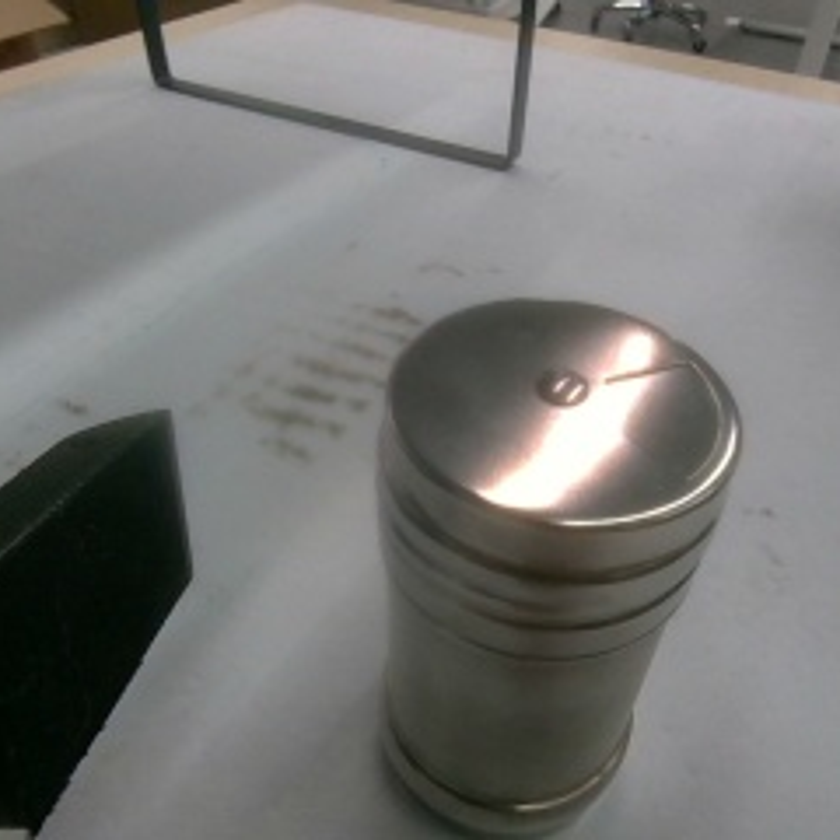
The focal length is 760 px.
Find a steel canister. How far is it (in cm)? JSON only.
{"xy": [561, 565], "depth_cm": 7.5}
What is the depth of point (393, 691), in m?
0.115
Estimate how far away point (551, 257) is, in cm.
27.0
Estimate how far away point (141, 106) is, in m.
0.363
